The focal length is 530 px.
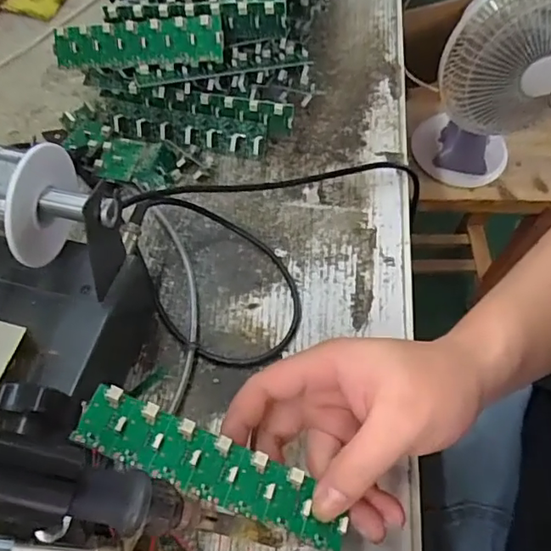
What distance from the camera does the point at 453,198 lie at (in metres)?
0.839

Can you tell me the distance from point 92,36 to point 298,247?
22.8 cm

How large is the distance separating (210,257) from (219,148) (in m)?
0.105

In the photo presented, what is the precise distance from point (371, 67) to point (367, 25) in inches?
2.48

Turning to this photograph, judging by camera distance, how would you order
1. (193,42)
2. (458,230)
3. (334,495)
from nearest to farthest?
(334,495)
(193,42)
(458,230)

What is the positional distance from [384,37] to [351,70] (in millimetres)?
57

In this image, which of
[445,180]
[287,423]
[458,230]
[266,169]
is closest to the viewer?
[287,423]

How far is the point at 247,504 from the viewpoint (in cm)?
25.1

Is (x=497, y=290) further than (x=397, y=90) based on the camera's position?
No

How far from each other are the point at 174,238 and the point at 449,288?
907mm

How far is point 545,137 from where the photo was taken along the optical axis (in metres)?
0.889

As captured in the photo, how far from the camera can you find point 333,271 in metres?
0.393

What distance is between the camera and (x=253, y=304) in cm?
37.6

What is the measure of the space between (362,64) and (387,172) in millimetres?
135

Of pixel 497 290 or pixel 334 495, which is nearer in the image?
pixel 334 495

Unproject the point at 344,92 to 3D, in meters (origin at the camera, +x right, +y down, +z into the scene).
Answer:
(0.061, -0.165, 0.487)

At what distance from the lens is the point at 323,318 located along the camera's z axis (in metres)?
0.370

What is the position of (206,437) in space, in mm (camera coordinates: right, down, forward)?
(-34, 81, 261)

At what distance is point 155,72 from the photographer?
16.01 inches

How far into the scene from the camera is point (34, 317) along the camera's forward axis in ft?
0.943

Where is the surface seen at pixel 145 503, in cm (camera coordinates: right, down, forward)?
(-4.7, 8.2, 18.6)

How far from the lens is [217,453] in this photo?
0.259 m

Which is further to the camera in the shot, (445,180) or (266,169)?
(445,180)
